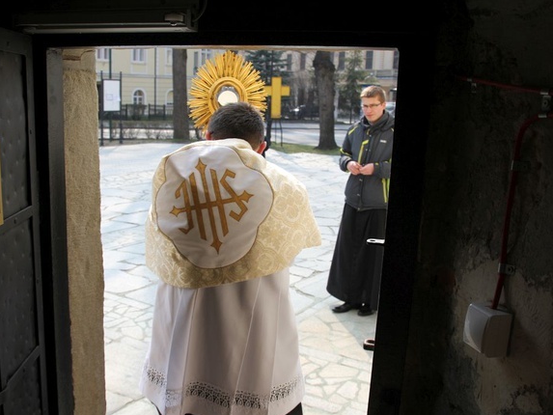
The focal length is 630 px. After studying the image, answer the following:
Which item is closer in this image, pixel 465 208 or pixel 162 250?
pixel 465 208

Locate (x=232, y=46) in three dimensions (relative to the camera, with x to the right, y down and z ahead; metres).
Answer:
(-0.16, -0.58, 2.31)

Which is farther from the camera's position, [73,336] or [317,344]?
[317,344]

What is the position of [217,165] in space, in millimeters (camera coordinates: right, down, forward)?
(-222, -158, 2385)

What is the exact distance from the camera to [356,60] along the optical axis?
93.9 feet

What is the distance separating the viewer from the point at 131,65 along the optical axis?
34418mm

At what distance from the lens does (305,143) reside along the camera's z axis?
73.8 ft

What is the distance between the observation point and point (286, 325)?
101 inches

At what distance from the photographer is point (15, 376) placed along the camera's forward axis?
223 cm

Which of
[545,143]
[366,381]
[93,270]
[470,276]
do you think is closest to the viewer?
[545,143]

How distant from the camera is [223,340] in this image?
8.20 ft

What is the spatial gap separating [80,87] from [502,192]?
1.82 m

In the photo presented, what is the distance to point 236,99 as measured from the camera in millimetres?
3387

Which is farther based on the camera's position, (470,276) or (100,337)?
(100,337)

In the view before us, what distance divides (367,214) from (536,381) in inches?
136

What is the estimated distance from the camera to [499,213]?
1.86m

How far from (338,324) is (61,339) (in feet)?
9.60

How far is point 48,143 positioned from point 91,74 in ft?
1.94

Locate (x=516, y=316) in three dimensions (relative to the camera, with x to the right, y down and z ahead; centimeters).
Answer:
(66, 30, 176)

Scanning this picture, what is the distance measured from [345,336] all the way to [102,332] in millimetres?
2342

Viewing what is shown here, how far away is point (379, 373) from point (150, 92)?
34.9 meters

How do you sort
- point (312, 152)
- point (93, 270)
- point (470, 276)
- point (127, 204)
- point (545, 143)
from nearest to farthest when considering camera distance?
1. point (545, 143)
2. point (470, 276)
3. point (93, 270)
4. point (127, 204)
5. point (312, 152)

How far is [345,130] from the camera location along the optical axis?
28906mm
